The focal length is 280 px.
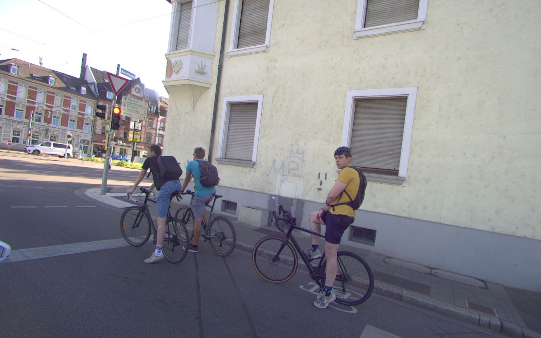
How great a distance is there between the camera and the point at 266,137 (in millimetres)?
7999

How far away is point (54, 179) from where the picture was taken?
517 inches

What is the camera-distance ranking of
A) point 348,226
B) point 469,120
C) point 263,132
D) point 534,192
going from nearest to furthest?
1. point 348,226
2. point 534,192
3. point 469,120
4. point 263,132

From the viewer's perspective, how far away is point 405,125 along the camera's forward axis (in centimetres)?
614

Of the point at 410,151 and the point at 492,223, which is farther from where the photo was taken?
the point at 410,151

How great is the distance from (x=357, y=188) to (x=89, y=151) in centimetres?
6290

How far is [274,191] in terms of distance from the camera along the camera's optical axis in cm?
777

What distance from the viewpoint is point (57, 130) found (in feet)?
162

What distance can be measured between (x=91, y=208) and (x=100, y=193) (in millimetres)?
3094

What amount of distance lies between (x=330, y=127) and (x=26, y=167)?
62.8 ft

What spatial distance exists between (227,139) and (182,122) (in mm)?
2147

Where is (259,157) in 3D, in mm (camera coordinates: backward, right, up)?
(-8101, -372, 534)

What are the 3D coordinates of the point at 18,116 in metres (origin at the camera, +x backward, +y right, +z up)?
(-45.20, -41.21, 9.39)

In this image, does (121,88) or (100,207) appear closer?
(100,207)

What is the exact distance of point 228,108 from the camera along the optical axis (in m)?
8.86

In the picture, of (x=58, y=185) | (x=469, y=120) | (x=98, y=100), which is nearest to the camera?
(x=469, y=120)

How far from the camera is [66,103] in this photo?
50370mm

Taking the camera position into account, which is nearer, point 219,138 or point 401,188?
point 401,188

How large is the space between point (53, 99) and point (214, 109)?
2154 inches

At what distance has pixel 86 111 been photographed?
5594 centimetres

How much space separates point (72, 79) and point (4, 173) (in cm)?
5309

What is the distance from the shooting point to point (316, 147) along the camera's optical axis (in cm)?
720

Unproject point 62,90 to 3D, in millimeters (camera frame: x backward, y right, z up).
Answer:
(-49370, -37110, 14730)
